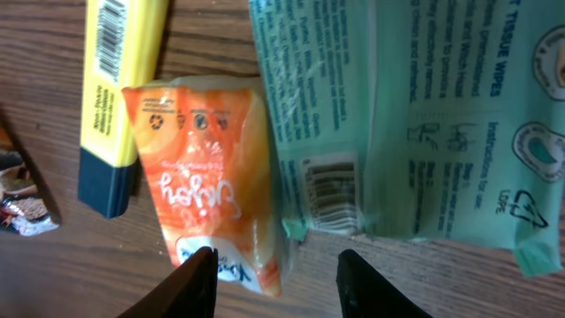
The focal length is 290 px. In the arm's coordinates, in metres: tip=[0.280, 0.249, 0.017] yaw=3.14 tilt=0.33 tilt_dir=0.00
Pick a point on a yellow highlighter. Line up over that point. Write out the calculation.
Yellow highlighter: pixel (124, 21)
Spot straight below the gripper: (280, 260)
Gap right in the image ≈ -0.058 m
Gap up in the image ≈ 0.073 m
Image right, in the arm's axes = (cos(yaw), sin(yaw)) = (cos(3.14), sin(3.14)) = (-1.000, 0.002)
Image up, in the arm's axes = (-sin(yaw), cos(yaw)) = (-0.002, -1.000)
Move = gap right × image right + gap up × image up = -0.058 × (-1.000, 0.002) + 0.073 × (-0.002, -1.000) = (0.058, -0.073) m
Goal = tip + move = (0.280, 0.249) + (0.058, -0.073) = (0.338, 0.176) m
Length of the move = √(0.058² + (-0.073)²) = 0.093 m
Lined up before the move (within 0.02 m)? 0.093 ≥ 0.02, so no
